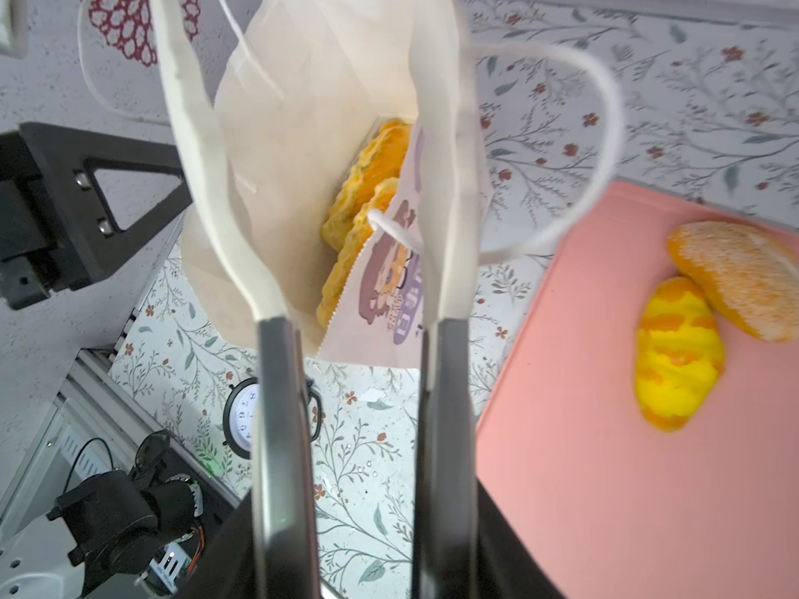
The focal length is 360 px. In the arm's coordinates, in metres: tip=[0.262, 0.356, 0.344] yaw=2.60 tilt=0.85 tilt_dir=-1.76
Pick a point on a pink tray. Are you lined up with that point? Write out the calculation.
Pink tray: at (722, 512)
Spot straight below the gripper: (364, 477)
Offset right in the picture ≈ 0.190 m
Offset up in the picture ≈ -0.068 m
Picture right, in the arm's axes = (cos(yaw), sin(yaw)) = (cos(2.60), sin(2.60)) = (-0.857, 0.516)
Picture up, in the arm's axes = (-sin(yaw), cos(yaw)) = (-0.516, -0.857)
Move = offset right × picture right + offset up × picture up = 0.190 × (-0.857, 0.516) + (-0.068) × (-0.516, -0.857) = (-0.128, 0.156) m
Target = tip + move = (0.262, 0.356) + (-0.128, 0.156) = (0.134, 0.512) m
Length of the move = √((-0.128)² + 0.156²) = 0.202 m
Lined up (within 0.02 m)? 0.202 ≥ 0.02, so no
